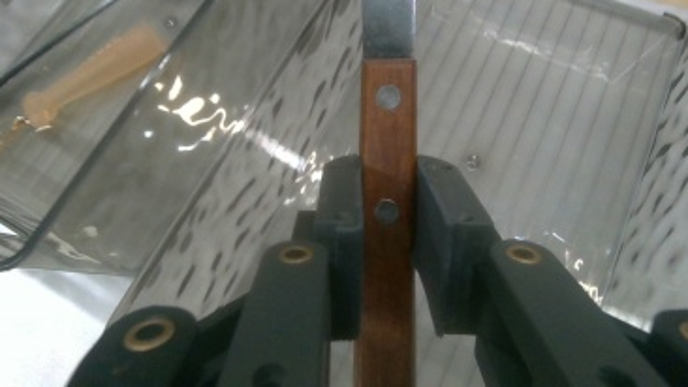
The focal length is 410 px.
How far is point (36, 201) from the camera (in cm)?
21.1
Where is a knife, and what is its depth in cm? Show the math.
Location: (386, 153)
Edge pixels: (361, 161), (416, 161)
Size in pixels = 416 - 361 = 55 px
True size ≈ 1.1 cm
Depth = focal length × true size / size in pixels = 410 × 1.1 / 55 = 8.2 cm
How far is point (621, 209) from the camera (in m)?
0.193
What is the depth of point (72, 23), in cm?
24.7
